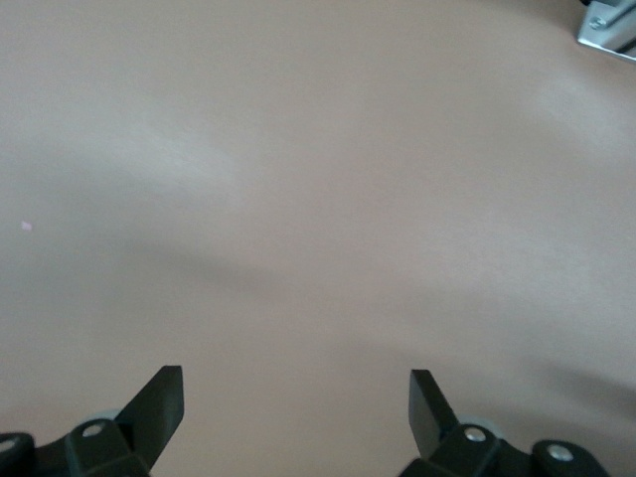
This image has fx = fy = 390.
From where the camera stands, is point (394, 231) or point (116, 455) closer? Point (116, 455).
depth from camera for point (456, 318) 0.391 m.
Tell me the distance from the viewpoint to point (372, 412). 0.397 m.
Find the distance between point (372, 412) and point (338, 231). 0.191 m.
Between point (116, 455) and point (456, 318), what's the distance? 0.354 m.
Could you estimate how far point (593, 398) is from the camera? 0.388 m.
